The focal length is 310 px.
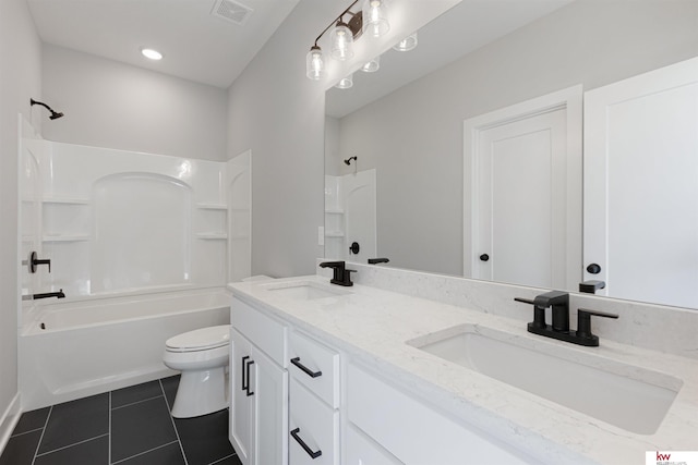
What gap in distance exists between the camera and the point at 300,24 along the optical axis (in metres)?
2.21

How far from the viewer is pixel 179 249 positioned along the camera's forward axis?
3406mm

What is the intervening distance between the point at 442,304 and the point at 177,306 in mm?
2975

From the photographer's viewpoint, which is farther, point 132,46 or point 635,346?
point 132,46

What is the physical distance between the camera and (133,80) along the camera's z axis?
3146 millimetres

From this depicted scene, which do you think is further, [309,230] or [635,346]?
[309,230]

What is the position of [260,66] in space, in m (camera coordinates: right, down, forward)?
(-0.82, -1.53, 2.84)

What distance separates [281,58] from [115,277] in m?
2.62

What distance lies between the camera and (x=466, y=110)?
1.20 m

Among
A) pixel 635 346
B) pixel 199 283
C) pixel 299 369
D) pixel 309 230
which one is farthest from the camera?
pixel 199 283

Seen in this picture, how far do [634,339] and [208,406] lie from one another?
88.2 inches

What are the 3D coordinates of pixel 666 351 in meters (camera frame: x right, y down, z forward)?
(0.75, 0.28, 0.73)

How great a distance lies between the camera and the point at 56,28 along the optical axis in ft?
8.34

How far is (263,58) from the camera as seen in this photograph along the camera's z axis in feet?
9.13

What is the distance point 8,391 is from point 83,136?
2.21 meters

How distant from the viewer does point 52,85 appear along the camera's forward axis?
2775 millimetres

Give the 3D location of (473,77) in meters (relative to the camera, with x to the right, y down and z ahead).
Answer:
(0.47, -0.59, 1.17)

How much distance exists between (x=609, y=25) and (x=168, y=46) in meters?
3.25

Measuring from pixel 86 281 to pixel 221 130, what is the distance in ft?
6.89

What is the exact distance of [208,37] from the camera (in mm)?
2672

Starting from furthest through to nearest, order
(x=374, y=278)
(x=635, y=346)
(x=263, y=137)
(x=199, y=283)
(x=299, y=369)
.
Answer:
(x=199, y=283) → (x=263, y=137) → (x=374, y=278) → (x=299, y=369) → (x=635, y=346)

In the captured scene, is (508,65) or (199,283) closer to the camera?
(508,65)

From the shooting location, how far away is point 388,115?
61.3 inches
